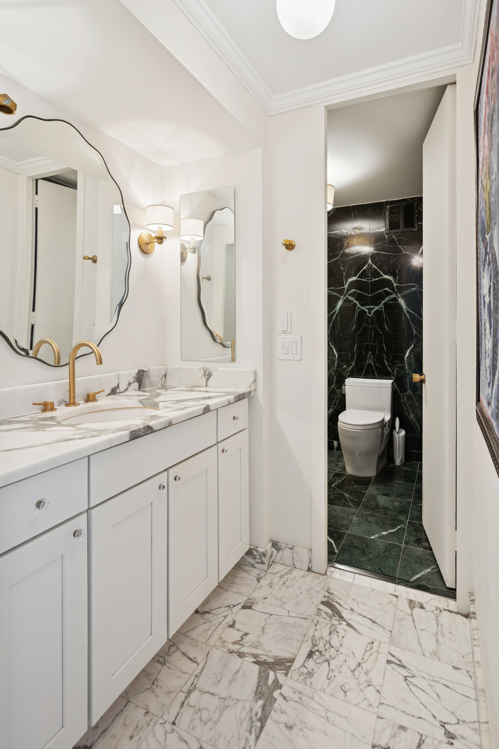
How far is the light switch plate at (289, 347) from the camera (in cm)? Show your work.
Opposite edges: (289, 335), (289, 360)
Actual span ~ 13.0 cm
Span in pixels = 360 - 335 = 25 px
Focal length ~ 370 px
Depth = focal length * actual span / span in pixels = 370 * 13.0 / 25 = 192.4 cm
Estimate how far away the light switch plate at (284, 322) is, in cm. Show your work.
Opposite edges: (284, 310), (284, 333)
Actual span ~ 11.6 cm
Span in pixels = 333 - 310 = 23 px
Depth = focal length * actual span / span in pixels = 370 * 11.6 / 23 = 186.6 cm
